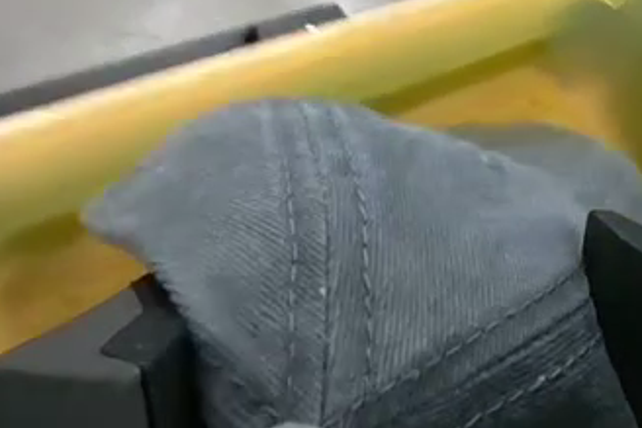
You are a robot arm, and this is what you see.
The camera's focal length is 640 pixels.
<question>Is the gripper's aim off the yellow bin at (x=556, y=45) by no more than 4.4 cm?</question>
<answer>no</answer>
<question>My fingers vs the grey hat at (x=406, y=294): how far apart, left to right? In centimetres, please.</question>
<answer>0.8 cm left</answer>
